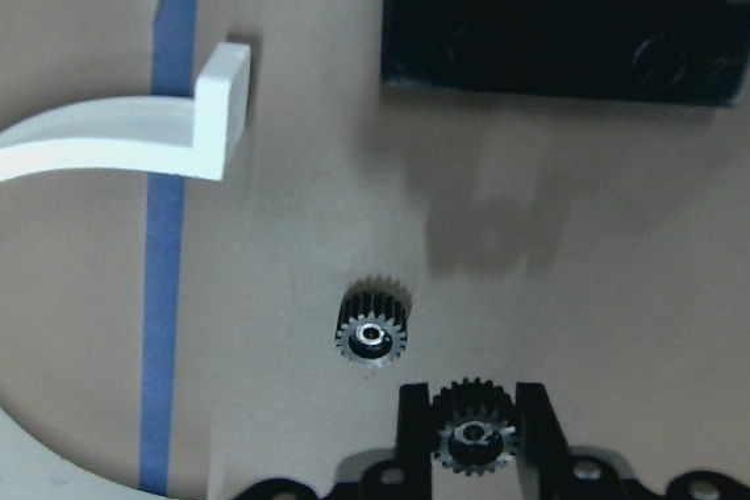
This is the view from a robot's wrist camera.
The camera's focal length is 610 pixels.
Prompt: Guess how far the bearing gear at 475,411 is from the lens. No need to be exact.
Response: It's 14 cm away.

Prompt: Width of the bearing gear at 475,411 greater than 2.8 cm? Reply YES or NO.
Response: NO

